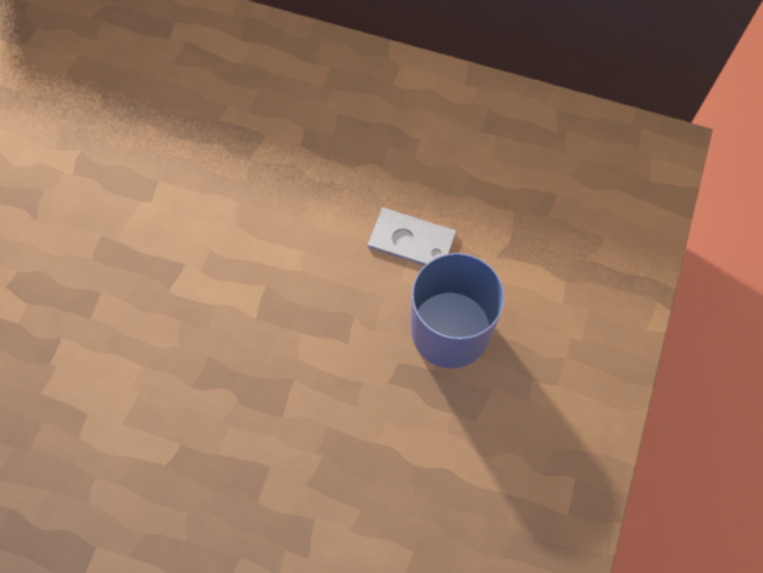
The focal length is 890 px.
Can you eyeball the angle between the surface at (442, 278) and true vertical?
1 degree

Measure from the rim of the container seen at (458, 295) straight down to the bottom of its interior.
12.6 centimeters

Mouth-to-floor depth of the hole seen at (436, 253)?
0.5 centimeters

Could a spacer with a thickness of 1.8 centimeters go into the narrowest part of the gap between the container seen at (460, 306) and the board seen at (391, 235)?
yes

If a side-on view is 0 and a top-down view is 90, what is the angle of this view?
68 degrees

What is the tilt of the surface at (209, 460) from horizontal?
0 degrees

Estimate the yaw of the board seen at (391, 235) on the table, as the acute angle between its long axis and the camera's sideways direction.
19 degrees

